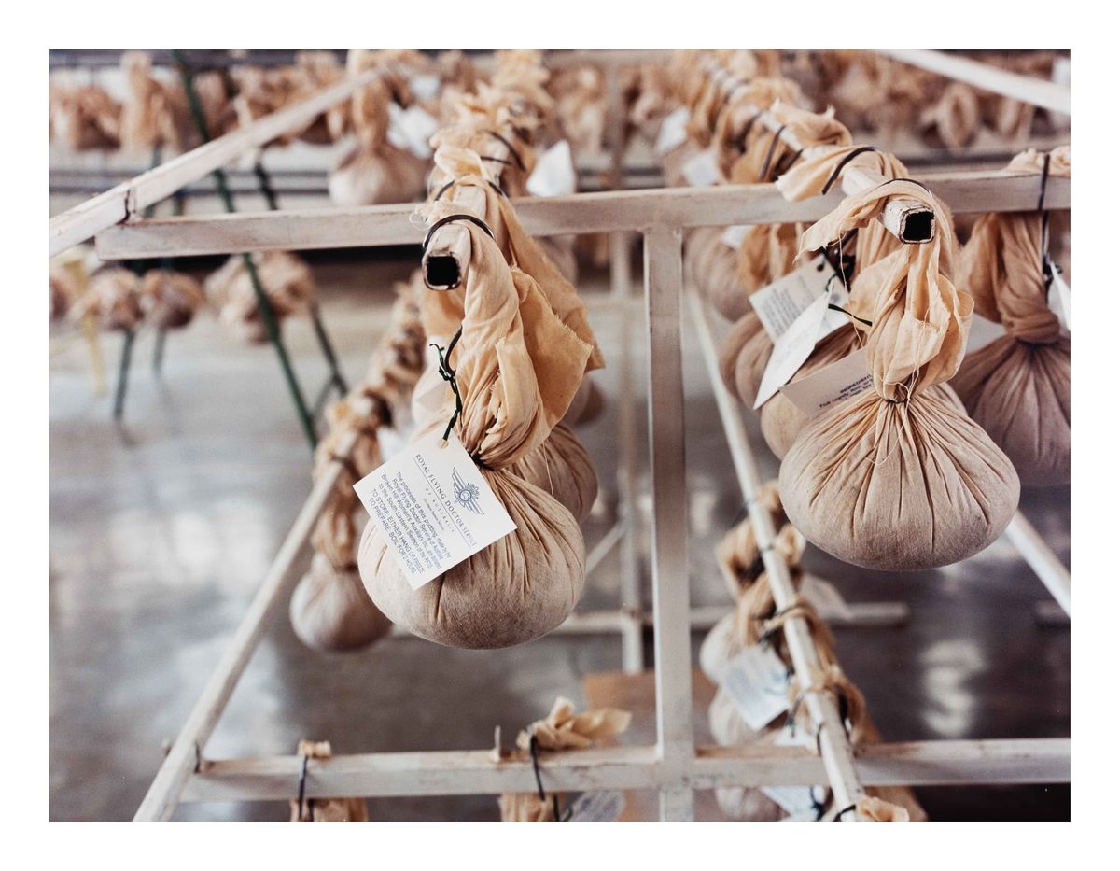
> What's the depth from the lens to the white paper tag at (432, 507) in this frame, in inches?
36.0 in
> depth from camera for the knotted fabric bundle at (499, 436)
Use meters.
0.914 m
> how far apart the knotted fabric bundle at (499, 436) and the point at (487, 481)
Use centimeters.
3.0 cm
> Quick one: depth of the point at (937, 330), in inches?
35.6 in
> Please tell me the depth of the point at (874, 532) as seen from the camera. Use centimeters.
92.9 cm
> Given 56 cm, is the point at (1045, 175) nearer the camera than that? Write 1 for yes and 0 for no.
0
